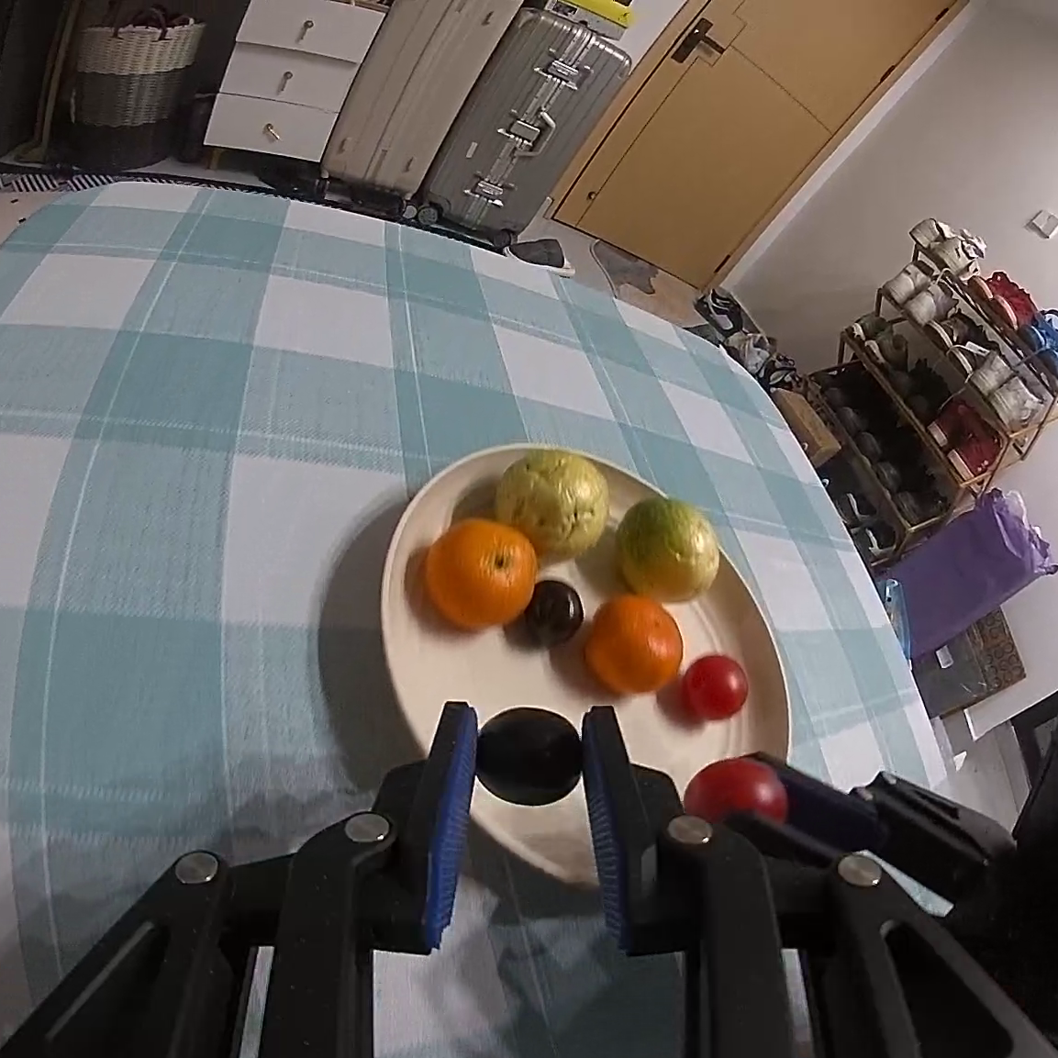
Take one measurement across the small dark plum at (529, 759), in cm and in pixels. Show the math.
Physical size ≈ 2.4 cm
Endpoints: (527, 806), (532, 708)
Apparent size = √((532 − 527)² + (806 − 708)²) = 98 px
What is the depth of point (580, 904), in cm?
19.7
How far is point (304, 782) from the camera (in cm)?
17.5
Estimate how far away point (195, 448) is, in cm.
21.9
